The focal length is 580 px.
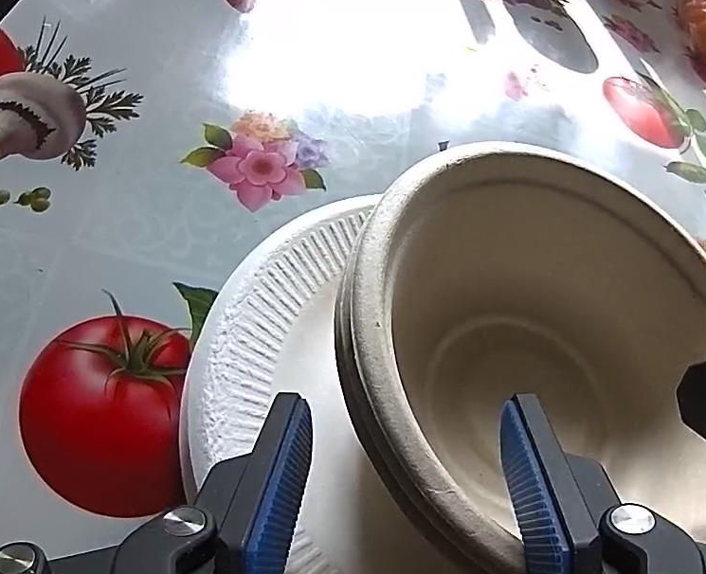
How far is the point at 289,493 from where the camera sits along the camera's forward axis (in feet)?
0.33

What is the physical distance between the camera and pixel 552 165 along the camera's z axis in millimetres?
167

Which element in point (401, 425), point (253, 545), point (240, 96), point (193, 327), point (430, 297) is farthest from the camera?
point (240, 96)

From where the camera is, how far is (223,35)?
0.28 m

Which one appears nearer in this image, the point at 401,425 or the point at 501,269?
the point at 401,425

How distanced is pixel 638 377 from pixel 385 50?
0.721 ft

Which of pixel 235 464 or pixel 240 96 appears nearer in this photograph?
pixel 235 464

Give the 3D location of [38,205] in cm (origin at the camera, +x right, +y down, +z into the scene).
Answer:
(-12.3, -3.0, 20.1)

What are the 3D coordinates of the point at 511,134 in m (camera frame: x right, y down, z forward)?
(0.082, -0.080, 0.288)

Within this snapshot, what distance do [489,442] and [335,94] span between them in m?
0.18

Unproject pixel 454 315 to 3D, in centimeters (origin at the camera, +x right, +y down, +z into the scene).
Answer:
(3.0, 0.9, 17.1)

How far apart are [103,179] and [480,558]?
19.4 centimetres

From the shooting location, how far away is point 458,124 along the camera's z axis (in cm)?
28.1

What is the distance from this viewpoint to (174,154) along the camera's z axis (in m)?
0.23

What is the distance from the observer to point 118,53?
253 mm

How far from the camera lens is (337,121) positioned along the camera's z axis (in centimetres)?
26.1

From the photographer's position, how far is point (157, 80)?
249mm

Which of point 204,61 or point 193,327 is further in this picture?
point 204,61

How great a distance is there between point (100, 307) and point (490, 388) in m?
0.13

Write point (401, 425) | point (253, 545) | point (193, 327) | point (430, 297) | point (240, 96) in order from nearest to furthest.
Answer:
point (253, 545), point (401, 425), point (430, 297), point (193, 327), point (240, 96)

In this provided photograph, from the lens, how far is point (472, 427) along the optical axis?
0.16 m

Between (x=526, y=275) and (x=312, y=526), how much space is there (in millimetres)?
99

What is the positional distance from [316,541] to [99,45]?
9.68 inches
